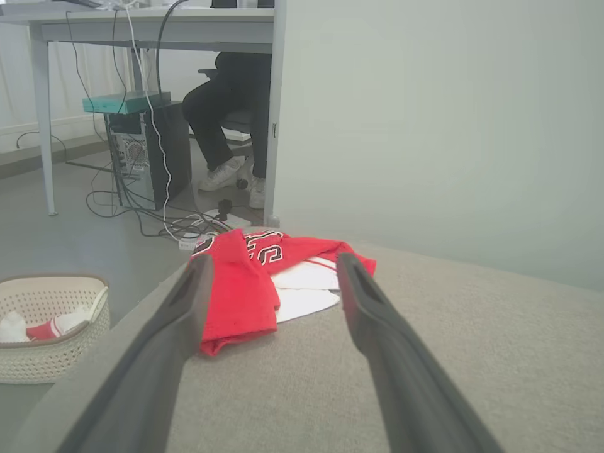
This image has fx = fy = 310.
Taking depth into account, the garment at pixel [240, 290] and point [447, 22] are 68 centimeters apart.
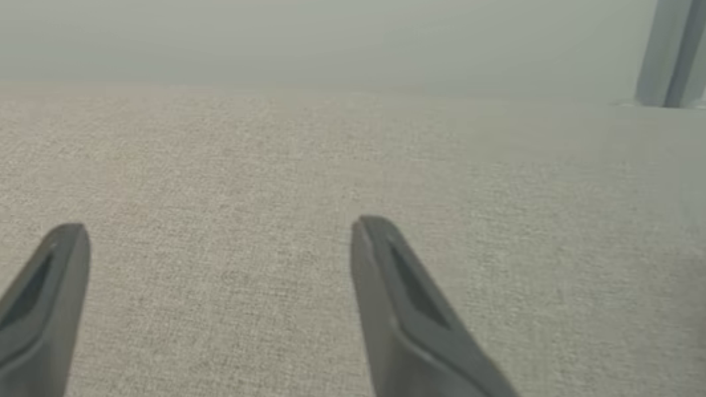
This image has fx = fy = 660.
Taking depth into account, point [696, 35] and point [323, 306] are 62 centimeters apart.
